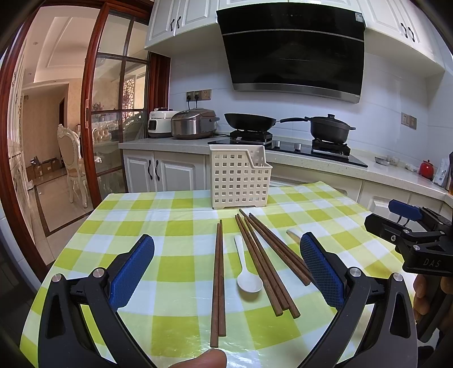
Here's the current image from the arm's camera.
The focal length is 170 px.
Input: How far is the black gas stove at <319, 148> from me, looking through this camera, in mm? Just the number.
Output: 791
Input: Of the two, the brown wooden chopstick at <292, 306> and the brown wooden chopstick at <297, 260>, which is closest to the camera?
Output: brown wooden chopstick at <292, 306>
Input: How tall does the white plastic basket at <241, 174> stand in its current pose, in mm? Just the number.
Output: 146
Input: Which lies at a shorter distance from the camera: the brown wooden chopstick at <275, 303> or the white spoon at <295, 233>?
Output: brown wooden chopstick
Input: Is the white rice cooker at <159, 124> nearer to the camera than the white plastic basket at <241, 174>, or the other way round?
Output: white plastic basket
